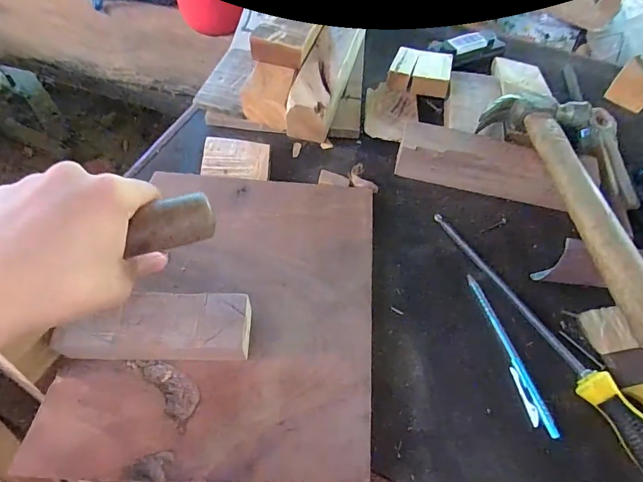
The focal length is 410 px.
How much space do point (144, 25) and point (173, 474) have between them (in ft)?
3.085

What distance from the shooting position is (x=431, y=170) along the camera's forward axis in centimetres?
41.8

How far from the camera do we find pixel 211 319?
289 mm

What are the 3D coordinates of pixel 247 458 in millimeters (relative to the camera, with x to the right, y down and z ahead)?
(-50, 146, 273)

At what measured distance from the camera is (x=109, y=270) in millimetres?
221

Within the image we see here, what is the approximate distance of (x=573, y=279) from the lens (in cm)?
35.3

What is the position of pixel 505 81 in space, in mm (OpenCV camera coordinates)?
(221, -192, 488)

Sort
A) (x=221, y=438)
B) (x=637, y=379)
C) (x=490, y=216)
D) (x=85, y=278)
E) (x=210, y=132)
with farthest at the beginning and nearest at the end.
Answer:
(x=210, y=132) > (x=490, y=216) > (x=637, y=379) > (x=221, y=438) > (x=85, y=278)

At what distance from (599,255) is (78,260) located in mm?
351

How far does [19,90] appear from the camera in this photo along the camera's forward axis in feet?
4.967

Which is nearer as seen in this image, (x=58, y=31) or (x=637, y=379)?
(x=637, y=379)

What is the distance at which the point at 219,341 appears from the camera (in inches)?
11.13

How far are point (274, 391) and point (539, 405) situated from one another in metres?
0.203

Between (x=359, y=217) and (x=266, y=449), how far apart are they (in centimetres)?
20.7

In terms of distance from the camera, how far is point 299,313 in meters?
0.331

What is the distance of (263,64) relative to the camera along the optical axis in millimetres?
448

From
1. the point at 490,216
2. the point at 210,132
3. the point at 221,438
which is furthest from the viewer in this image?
the point at 210,132

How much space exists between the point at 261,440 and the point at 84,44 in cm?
108.0

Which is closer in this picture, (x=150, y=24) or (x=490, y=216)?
(x=490, y=216)

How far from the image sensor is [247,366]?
30.5 centimetres

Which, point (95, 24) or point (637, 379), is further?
point (95, 24)

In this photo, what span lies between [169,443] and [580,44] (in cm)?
78.7

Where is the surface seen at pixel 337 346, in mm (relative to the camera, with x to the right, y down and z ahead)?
(13, 82, 316)
